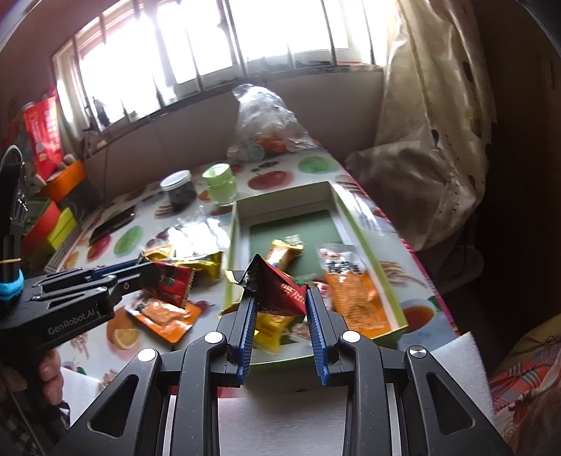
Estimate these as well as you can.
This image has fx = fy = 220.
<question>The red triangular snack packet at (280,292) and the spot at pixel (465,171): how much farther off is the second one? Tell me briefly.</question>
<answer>Around 28.2 cm, I think.</answer>
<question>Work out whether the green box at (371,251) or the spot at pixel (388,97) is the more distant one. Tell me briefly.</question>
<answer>The more distant is the spot at pixel (388,97).</answer>
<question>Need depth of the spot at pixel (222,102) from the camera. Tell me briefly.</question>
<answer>Roughly 57.3 cm from the viewpoint.</answer>
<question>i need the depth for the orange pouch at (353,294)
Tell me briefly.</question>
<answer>Somewhere near 19.0 cm.</answer>
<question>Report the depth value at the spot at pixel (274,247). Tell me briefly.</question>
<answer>Roughly 25.9 cm.</answer>
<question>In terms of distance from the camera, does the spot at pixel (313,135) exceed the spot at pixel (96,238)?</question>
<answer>yes</answer>
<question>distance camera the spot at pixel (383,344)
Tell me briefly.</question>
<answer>14.9 cm from the camera.</answer>
